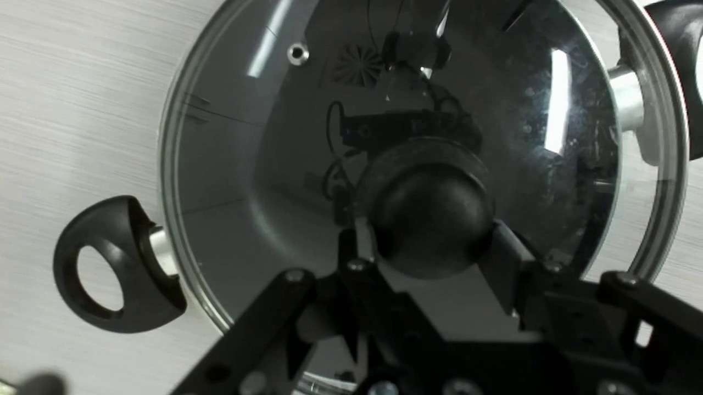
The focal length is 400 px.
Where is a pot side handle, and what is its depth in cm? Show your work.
Position in the image: (111, 228)
Endpoints: (86, 209), (137, 332)
Size in pixels = √((137 − 86)² + (332 − 209)²) = 133 px
True size ≈ 8.3 cm
Distance = focal length × true size ÷ size in pixels = 400 × 8.3 ÷ 133 = 25.0 cm
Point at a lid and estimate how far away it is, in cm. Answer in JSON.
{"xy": [335, 91], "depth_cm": 20.3}
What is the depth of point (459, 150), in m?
0.168
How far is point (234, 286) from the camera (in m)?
0.227
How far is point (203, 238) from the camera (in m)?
0.222
